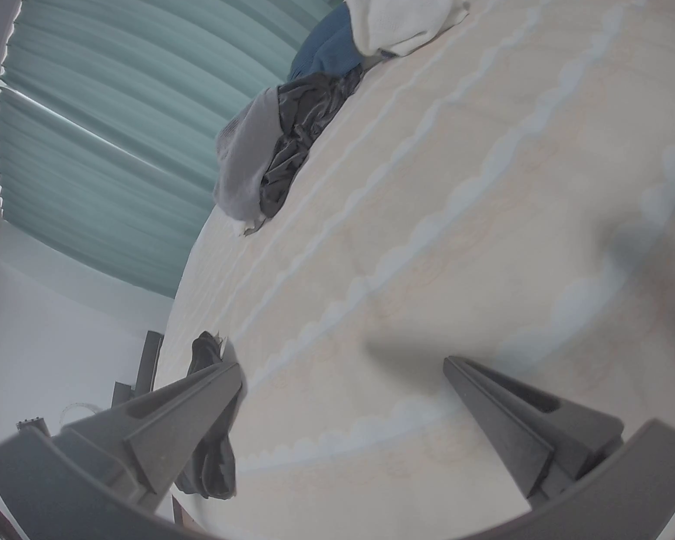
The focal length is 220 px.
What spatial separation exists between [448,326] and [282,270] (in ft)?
0.584

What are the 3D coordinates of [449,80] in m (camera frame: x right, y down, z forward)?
(0.096, -0.158, 0.139)

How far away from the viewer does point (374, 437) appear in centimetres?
10.1

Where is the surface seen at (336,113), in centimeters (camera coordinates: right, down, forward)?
(-0.1, -23.7, 29.6)

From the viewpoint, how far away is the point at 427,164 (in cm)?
13.5

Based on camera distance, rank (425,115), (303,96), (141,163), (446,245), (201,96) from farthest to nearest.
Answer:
(141,163) → (201,96) → (303,96) → (425,115) → (446,245)

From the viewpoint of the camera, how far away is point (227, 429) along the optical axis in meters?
0.217

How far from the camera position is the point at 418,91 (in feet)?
0.544

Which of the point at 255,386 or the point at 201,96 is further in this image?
the point at 201,96

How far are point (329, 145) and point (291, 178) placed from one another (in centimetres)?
8.3

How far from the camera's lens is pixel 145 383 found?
170.4cm

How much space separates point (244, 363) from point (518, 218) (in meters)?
0.270

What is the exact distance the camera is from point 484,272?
91 millimetres

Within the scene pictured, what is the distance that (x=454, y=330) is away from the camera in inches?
3.67

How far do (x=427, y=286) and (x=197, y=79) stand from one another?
1.671m

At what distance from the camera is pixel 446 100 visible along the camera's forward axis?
136 mm

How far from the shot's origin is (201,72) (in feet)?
2.984

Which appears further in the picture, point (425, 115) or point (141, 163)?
point (141, 163)

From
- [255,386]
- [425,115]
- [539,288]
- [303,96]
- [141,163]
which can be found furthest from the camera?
[141,163]

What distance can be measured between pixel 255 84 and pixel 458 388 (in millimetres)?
1624

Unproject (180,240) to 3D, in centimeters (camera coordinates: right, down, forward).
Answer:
(-145.1, -25.3, 181.0)

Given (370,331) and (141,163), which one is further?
(141,163)

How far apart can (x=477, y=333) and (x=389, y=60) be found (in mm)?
359
